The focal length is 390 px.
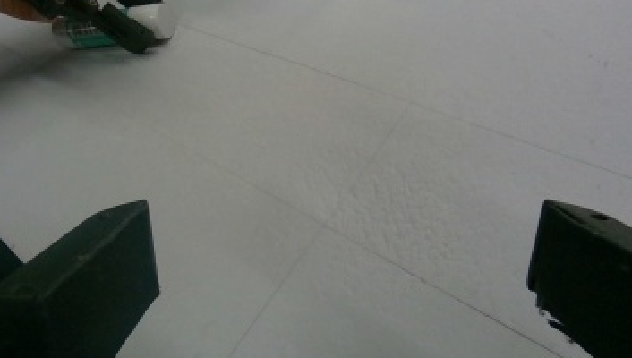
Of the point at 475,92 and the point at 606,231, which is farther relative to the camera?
the point at 475,92

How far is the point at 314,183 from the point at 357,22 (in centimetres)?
13.7

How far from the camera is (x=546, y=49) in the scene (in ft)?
0.78

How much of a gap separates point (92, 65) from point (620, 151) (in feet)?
1.18

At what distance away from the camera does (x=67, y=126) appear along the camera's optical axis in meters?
0.28

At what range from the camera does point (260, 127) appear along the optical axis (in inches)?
9.61

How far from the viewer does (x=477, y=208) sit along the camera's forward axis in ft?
0.63

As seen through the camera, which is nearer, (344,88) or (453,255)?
(453,255)

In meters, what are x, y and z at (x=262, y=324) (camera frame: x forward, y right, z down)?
(0.178, -0.025, 0.068)

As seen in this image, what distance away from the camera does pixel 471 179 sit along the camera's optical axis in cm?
20.0

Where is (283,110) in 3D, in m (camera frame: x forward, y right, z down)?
(0.249, -0.021, -0.044)

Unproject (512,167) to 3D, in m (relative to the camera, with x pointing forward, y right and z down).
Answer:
(0.200, 0.100, -0.006)

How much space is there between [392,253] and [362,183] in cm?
4.2

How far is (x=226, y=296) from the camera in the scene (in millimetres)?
188

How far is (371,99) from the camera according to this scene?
241 mm

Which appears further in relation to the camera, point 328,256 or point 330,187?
point 330,187

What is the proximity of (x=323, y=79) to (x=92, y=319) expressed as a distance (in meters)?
0.22

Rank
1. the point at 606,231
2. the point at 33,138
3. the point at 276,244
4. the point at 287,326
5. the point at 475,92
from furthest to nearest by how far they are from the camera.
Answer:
the point at 33,138 > the point at 475,92 > the point at 276,244 > the point at 287,326 > the point at 606,231

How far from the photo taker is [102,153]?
25.6 cm

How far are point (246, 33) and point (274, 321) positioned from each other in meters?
0.22

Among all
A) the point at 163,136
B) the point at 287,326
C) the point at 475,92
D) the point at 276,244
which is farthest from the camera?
the point at 163,136

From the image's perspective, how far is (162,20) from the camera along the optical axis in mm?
303
